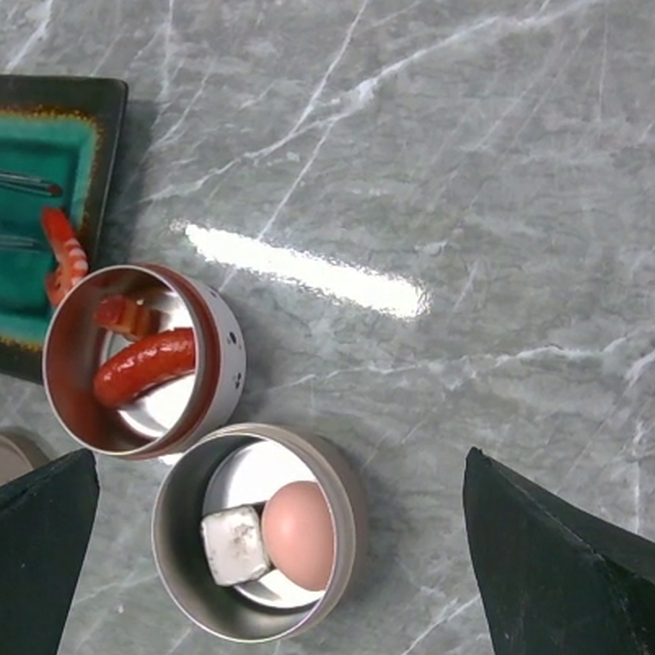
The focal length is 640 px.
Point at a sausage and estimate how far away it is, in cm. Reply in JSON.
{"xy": [162, 357], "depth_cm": 37.8}
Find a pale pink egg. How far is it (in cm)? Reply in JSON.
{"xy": [295, 517], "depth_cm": 33.3}
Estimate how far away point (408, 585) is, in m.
0.355
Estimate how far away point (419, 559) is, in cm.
35.3
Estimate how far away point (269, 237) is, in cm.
39.4
